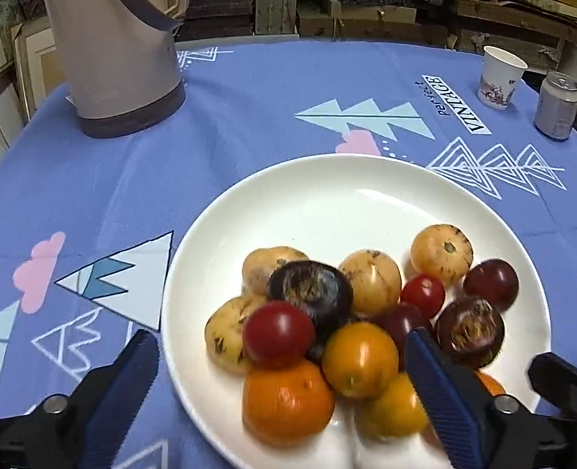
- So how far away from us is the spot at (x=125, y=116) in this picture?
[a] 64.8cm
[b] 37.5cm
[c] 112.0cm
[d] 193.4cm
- [b]
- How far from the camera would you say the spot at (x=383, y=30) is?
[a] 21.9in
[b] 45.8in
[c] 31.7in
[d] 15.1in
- [b]
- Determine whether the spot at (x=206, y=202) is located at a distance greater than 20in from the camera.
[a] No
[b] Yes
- [a]
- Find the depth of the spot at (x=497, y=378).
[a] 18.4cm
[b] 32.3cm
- [a]
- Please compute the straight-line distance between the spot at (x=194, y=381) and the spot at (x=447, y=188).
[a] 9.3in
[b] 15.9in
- [a]
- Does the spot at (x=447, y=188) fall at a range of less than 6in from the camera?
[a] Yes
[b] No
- [b]
